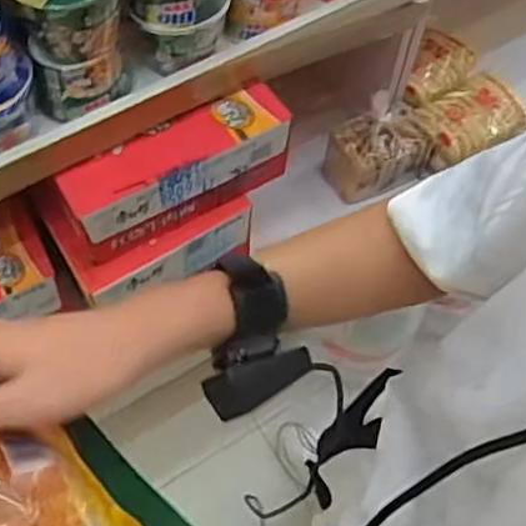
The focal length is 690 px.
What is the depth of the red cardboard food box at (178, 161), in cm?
103.6
